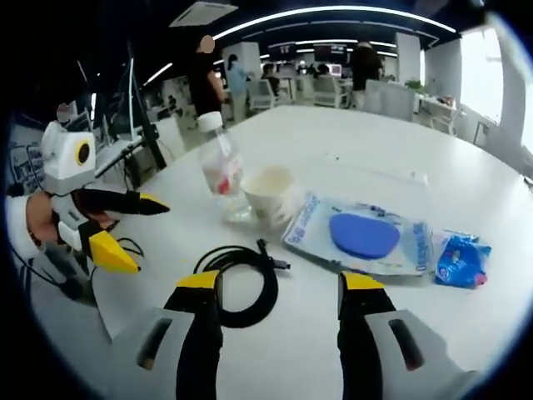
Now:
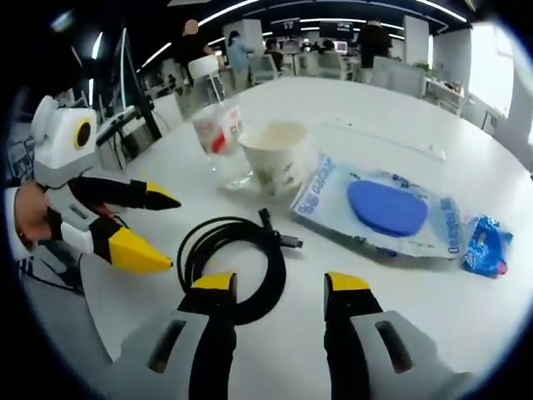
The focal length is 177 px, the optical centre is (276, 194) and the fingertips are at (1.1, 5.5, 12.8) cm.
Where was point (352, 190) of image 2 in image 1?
[333, 222]
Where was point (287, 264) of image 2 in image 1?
[279, 282]
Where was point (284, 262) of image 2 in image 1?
[277, 280]
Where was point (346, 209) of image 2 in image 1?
[327, 238]
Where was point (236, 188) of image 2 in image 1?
[237, 221]
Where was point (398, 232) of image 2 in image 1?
[369, 255]
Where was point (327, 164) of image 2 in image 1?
[313, 201]
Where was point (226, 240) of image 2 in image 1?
[230, 263]
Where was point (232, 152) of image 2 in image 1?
[235, 194]
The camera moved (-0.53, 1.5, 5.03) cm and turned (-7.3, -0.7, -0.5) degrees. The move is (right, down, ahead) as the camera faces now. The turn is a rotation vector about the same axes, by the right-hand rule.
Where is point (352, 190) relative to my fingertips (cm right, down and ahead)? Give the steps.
In image 1: (333, 222)
Lens distortion: too large to triangulate
Depth ≈ 19.8 cm
Right of the camera ≈ 9.2 cm
Down from the camera ≈ -0.4 cm
From the fingertips = (right, down, depth) − fingertips = (9.2, -0.4, 19.8) − (1.1, 5.5, 12.8) = (8.1, -5.9, 7.0) cm
Would the fingertips close on that exact spot? no
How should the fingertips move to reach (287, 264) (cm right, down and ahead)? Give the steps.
In image 1: (279, 282)
Lens distortion: small
Corrected for the turn = (279, 282) rotated by (7.3, 0.7, 0.5) degrees = (280, 255)
Disparity in y = 255 − 264 = -9 px, too small to triangulate
Depth ≈ 16.0 cm
Right of the camera ≈ 1.1 cm
Down from the camera ≈ 6.8 cm
From the fingertips = (right, down, depth) − fingertips = (1.1, 6.8, 16.0) − (1.1, 5.5, 12.8) = (0.0, 1.3, 3.2) cm
Would the fingertips close on that exact spot? no
